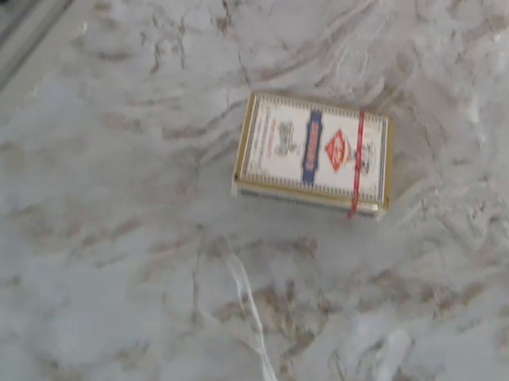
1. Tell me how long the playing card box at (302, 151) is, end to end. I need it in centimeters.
8.8
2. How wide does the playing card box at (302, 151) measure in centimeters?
5.9
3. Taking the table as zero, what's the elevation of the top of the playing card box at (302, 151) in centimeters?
2.0
